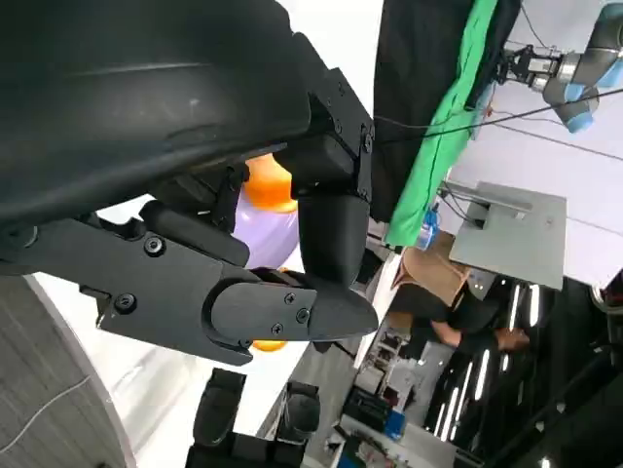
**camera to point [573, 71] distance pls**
1009 mm

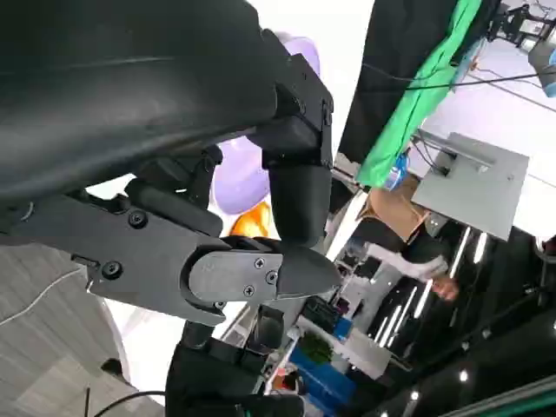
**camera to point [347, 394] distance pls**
4777 mm

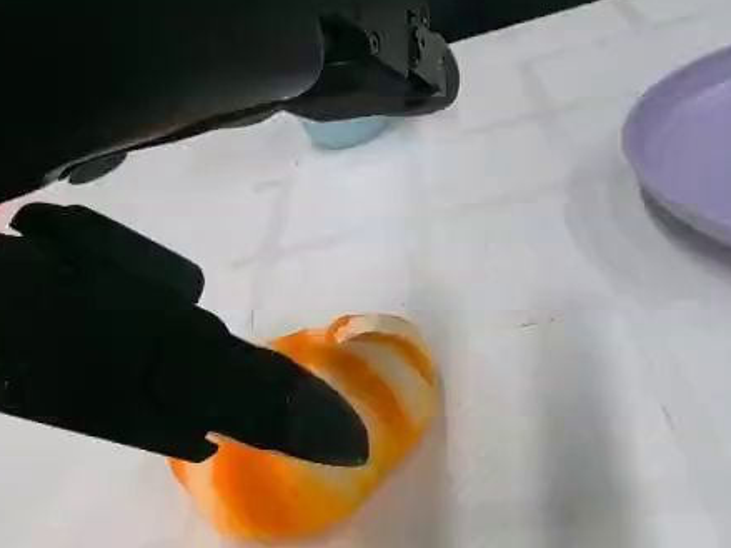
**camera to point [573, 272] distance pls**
303 mm

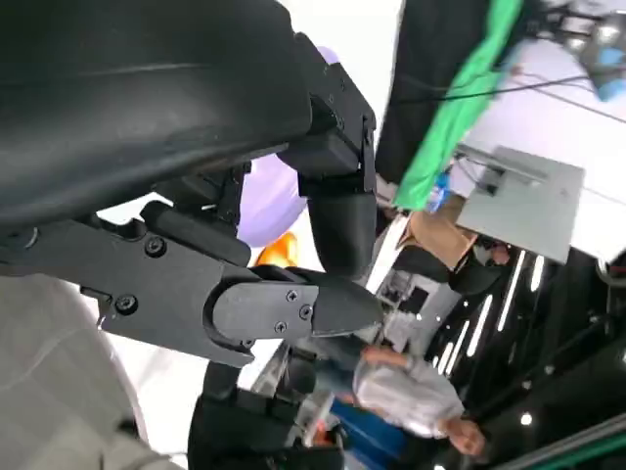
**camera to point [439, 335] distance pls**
5912 mm

